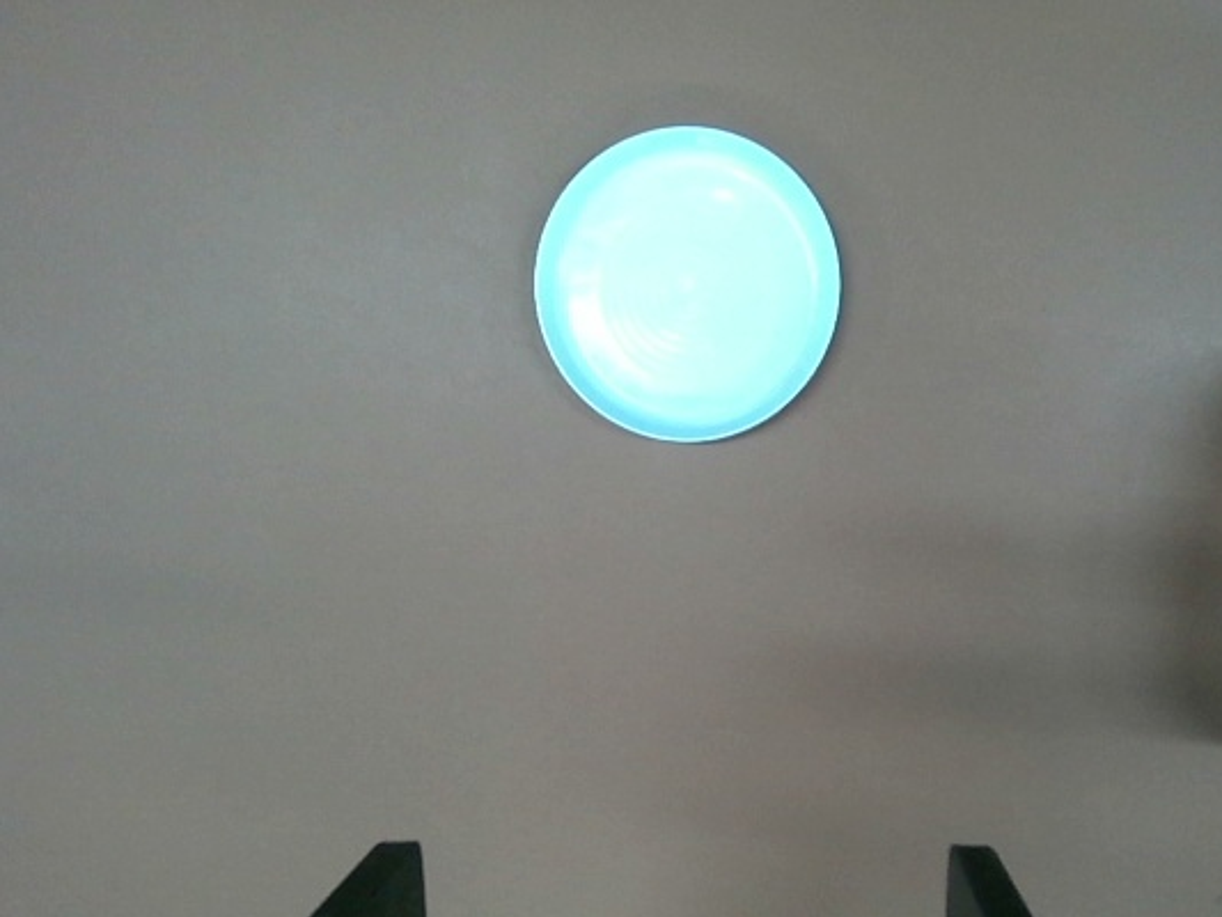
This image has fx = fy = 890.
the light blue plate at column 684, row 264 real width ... 184mm
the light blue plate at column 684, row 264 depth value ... 547mm
